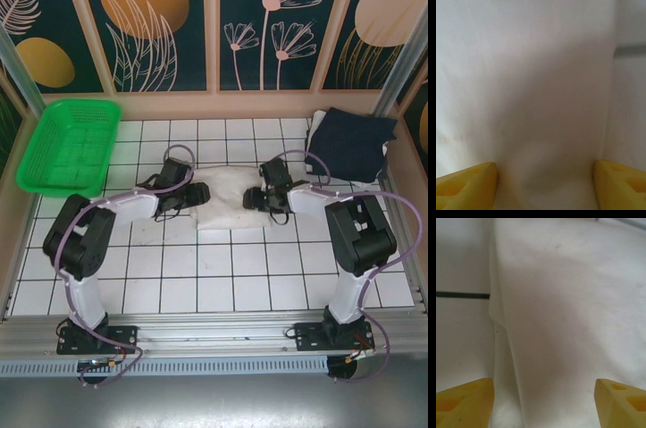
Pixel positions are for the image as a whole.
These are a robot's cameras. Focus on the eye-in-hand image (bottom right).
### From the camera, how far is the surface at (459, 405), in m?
0.064 m.

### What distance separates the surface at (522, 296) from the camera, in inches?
5.5 in.

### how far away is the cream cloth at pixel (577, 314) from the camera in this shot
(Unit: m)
0.162 m.

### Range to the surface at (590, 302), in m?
0.170 m.

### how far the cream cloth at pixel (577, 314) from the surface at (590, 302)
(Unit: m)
0.021 m.

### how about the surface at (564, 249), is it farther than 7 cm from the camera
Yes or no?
Yes.

